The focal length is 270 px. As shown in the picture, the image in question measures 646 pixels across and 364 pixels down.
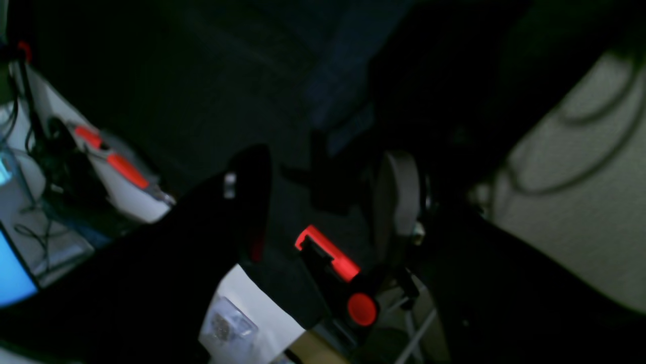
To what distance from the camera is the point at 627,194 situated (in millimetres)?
686

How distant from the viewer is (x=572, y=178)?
0.739 m

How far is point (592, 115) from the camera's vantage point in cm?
66.4

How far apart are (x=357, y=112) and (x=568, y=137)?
2.592 ft

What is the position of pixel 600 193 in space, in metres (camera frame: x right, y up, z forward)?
(0.722, -0.024, 0.717)

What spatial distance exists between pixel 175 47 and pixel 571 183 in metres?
0.955

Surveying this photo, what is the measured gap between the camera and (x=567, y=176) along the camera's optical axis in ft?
2.441

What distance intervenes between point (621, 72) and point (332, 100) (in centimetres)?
79.6

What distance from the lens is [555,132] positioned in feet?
2.359

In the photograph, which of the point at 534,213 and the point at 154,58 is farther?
the point at 534,213

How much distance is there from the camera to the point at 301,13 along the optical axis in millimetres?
188

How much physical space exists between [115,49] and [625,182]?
3.520 feet

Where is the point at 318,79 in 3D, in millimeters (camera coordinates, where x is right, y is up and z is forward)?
(-7, 79, 204)

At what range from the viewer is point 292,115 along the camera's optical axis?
0.230m

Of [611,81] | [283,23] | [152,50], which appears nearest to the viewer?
[283,23]

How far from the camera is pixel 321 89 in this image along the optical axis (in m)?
0.207

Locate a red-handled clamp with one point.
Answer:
[337, 266]

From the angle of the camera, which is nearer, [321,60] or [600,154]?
[321,60]
